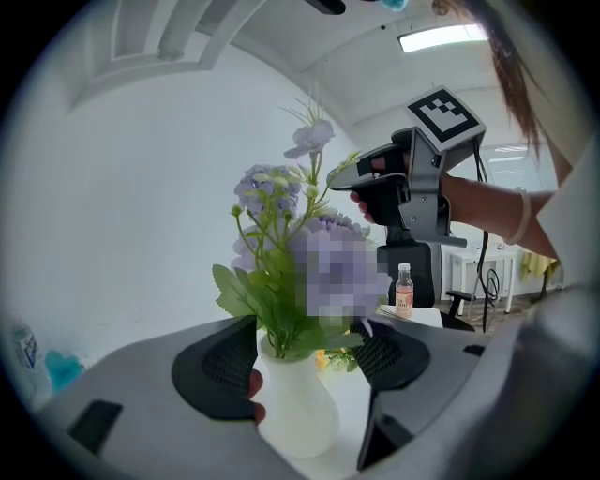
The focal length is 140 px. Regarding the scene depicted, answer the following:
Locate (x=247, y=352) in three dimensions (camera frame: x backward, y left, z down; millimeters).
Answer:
(-66, 32, 64)

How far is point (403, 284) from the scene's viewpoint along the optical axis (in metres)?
0.432

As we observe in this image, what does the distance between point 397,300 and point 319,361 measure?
1.160 ft

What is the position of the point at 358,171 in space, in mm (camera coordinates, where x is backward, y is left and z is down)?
(-147, -64, -82)

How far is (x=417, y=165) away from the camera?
3.77 inches

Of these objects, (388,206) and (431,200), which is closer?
(431,200)

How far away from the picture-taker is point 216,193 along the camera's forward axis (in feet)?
1.463

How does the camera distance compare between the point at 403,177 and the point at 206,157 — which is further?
the point at 206,157

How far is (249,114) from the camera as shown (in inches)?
21.75

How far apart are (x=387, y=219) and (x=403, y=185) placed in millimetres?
51

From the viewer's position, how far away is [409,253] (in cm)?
93.5

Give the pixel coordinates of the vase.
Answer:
[295, 412]

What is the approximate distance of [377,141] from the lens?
208.9cm

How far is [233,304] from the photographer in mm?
92

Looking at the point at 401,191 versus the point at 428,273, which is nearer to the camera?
the point at 401,191

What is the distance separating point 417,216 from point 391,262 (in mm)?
1053

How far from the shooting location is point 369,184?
0.507 feet

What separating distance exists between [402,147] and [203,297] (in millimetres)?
576
